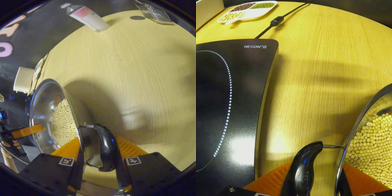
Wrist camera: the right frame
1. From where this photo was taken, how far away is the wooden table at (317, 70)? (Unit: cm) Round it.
Approximately 23 cm.
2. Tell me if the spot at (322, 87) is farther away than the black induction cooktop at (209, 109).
Yep
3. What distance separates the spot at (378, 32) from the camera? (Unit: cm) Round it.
The spot at (378, 32) sits about 30 cm away.
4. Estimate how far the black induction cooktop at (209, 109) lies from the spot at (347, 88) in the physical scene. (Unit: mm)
It's about 233 mm.
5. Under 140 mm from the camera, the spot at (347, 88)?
Nope
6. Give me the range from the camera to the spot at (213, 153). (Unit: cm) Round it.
Estimated at 13 cm.
